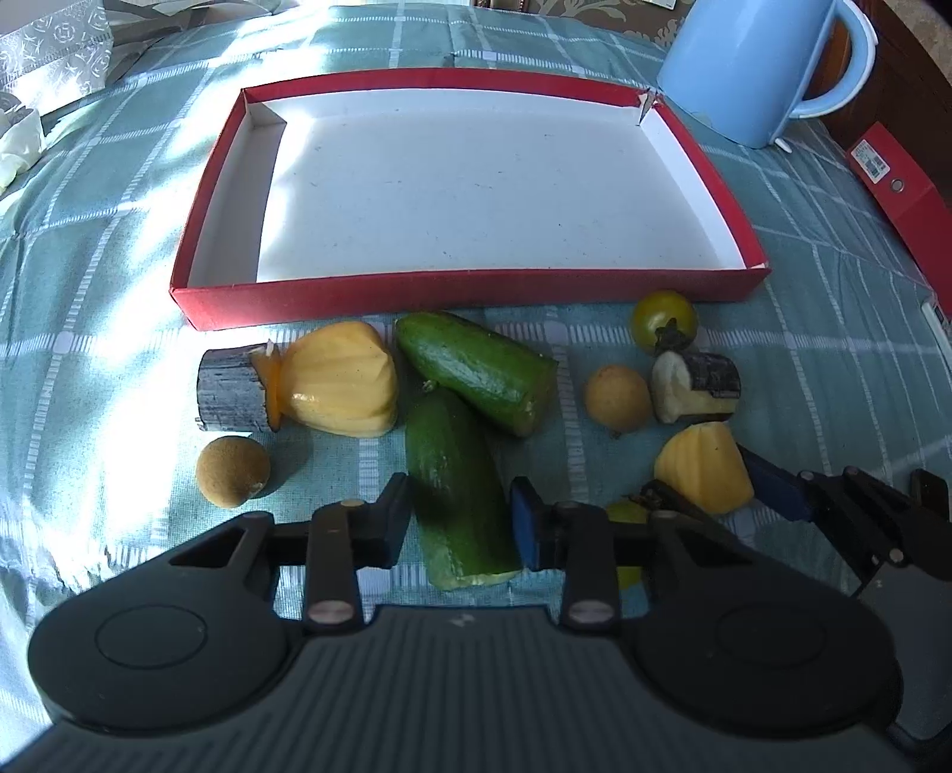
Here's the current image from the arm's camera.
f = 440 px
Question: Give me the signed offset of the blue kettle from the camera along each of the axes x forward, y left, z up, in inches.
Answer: (11.5, -10.8, 12.1)

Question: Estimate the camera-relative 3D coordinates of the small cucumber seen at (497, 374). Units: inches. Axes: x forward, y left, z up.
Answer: (6.5, -0.5, 0.0)

